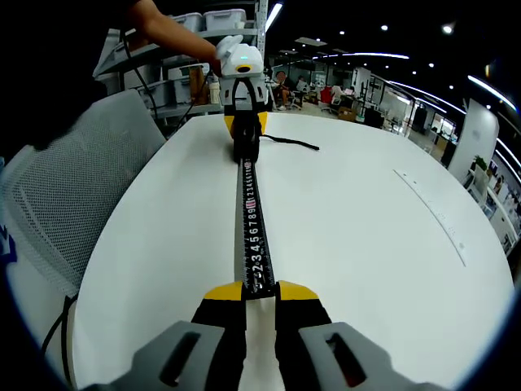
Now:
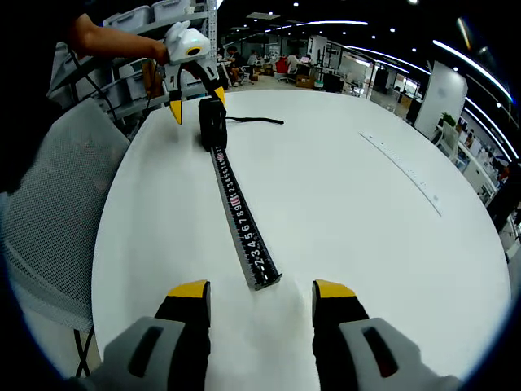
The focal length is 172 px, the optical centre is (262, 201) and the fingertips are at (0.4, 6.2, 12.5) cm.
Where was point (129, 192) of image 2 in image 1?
[152, 187]
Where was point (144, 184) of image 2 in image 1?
[169, 183]
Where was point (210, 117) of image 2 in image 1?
[243, 127]
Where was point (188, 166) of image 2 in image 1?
[215, 174]
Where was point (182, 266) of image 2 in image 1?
[185, 265]
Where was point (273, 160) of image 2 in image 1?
[301, 183]
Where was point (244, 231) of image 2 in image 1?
[251, 234]
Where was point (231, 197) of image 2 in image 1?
[248, 200]
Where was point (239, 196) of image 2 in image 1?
[256, 201]
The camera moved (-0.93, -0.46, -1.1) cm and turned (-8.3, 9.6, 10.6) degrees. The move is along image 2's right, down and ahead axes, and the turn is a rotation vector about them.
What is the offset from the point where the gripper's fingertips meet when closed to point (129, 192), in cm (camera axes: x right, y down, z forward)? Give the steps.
Same point in image 1: (152, 187)
Lens distortion: too large to triangulate
Depth: about 21.6 cm
Right of the camera: about -21.5 cm
Down from the camera: about -1.3 cm
From the fingertips = (right, down, depth) - fingertips = (-21.5, -1.3, 21.6) - (0.4, 6.2, 12.5) = (-21.9, -7.5, 9.1) cm
If I closed now, would that point be between the fingertips? no
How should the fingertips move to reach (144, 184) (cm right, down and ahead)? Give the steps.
Same point in image 1: (169, 183)
Lens distortion: too large to triangulate
Depth: about 22.9 cm
Right of the camera: about -19.0 cm
Down from the camera: about -2.7 cm
From the fingertips = (right, down, depth) - fingertips = (-19.0, -2.7, 22.9) - (0.4, 6.2, 12.5) = (-19.4, -8.9, 10.4) cm
If I closed now, would that point be between the fingertips? no
